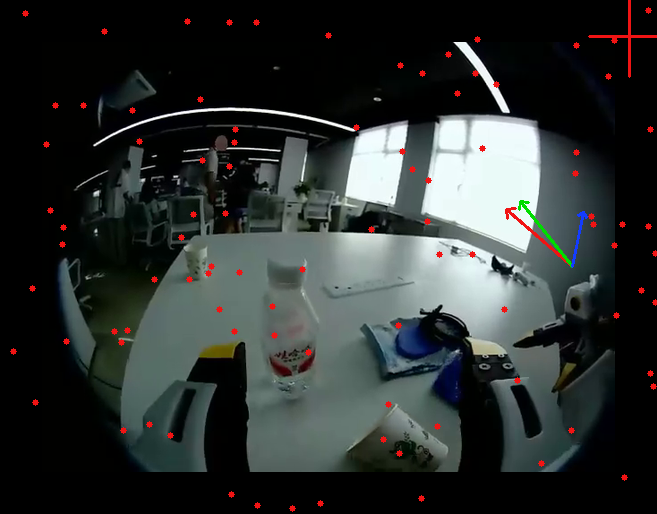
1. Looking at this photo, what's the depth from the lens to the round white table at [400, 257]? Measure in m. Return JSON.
{"value_m": 0.81}
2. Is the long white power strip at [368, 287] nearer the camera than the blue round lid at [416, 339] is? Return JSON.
{"value": false}
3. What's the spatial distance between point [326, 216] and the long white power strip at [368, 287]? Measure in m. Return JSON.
{"value_m": 2.96}
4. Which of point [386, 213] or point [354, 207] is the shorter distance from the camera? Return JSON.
{"value": "point [386, 213]"}
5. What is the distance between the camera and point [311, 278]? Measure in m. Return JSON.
{"value_m": 0.50}
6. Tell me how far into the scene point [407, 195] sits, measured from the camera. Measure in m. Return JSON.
{"value_m": 2.96}
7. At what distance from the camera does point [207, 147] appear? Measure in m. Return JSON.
{"value_m": 3.23}
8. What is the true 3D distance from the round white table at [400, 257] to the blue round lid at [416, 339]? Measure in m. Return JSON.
{"value_m": 0.54}
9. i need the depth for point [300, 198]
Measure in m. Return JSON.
{"value_m": 3.31}
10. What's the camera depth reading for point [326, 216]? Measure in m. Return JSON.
{"value_m": 3.30}
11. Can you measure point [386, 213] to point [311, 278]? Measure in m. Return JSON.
{"value_m": 2.60}
